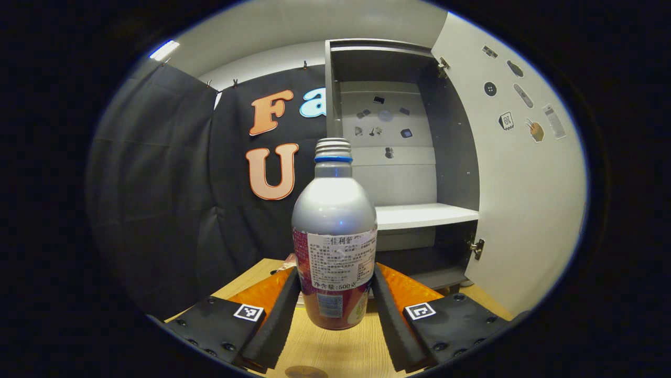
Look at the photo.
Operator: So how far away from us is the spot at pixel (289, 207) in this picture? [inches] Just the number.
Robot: 32.4
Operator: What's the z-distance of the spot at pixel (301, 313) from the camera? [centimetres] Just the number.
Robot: 37.7
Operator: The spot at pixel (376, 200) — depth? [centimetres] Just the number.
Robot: 61.3
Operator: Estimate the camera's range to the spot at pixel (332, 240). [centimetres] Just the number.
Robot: 9.5
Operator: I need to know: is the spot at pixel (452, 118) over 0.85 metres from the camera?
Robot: no
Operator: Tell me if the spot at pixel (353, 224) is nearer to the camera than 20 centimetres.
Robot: yes
